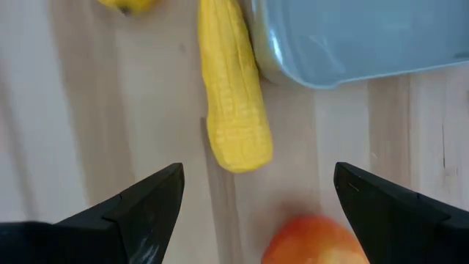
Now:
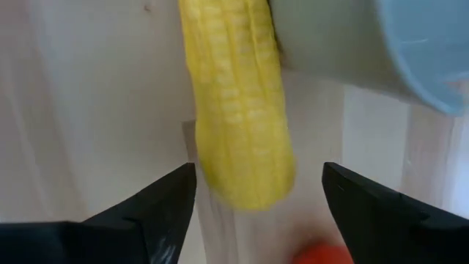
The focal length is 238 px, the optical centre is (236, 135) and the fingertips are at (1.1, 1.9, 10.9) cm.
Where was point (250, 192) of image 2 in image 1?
[239, 158]
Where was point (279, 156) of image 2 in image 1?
[259, 134]
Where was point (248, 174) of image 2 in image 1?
[236, 143]
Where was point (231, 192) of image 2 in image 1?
[226, 154]
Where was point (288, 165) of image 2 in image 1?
[266, 141]
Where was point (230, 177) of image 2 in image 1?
[226, 147]
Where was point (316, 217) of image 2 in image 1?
[301, 193]
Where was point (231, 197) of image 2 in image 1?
[228, 161]
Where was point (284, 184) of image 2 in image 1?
[263, 154]
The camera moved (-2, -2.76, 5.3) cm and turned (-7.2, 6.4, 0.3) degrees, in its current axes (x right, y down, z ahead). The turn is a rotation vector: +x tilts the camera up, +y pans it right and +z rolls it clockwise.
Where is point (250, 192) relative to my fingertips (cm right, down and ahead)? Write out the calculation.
Same point in image 1: (239, 158)
Lens distortion: small
Corrected for the turn = (239, 158) rotated by (7.2, -6.4, -0.3) degrees = (212, 128)
Parallax in y = 128 − 192 = -64 px
Pixels from centre = 128 − 135 = -7 px
Depth = (focal length × move down − pixels from centre × move ahead) ÷ parallax = (238 × (-2.76) − (-7) × 5.3) ÷ (-64) = (-656.88 − (-37.1)) ÷ (-64) = -619.78 ÷ (-64) = 9.7 cm
Right of the camera = (x − centre x) × depth ÷ focal length = (250 − 236) × 9.7 ÷ 238 = 0.6 cm
Down from the camera = (y − centre y) × depth ÷ focal length = (192 − 135) × 9.7 ÷ 238 = 2.3 cm
Offset = (right, down, depth) − fingertips = (0.6, 2.3, 9.7) − (1.1, 1.9, 10.9) = (-0.5, 0.4, -1.2) cm
Between the fingers? yes
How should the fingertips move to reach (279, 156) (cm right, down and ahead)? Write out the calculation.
Same point in image 1: (259, 134)
Lens distortion: small
Corrected for the turn = (259, 134) rotated by (7.2, -6.4, -0.3) degrees = (232, 104)
Parallax in y = 104 − 156 = -52 px
Pixels from centre = 104 − 135 = -31 px
Depth = (focal length × move down − pixels from centre × move ahead) ÷ parallax = (238 × (-2.76) − (-31) × 5.3) ÷ (-52) = (-656.88 − (-164.3)) ÷ (-52) = -492.58 ÷ (-52) = 9.5 cm
Right of the camera = (x − centre x) × depth ÷ focal length = (279 − 236) × 9.5 ÷ 238 = 1.7 cm
Down from the camera = (y − centre y) × depth ÷ focal length = (156 − 135) × 9.5 ÷ 238 = 0.8 cm
Offset = (right, down, depth) − fingertips = (1.7, 0.8, 9.5) − (1.1, 1.9, 10.9) = (0.6, -1.1, -1.4) cm
Between the fingers? maybe
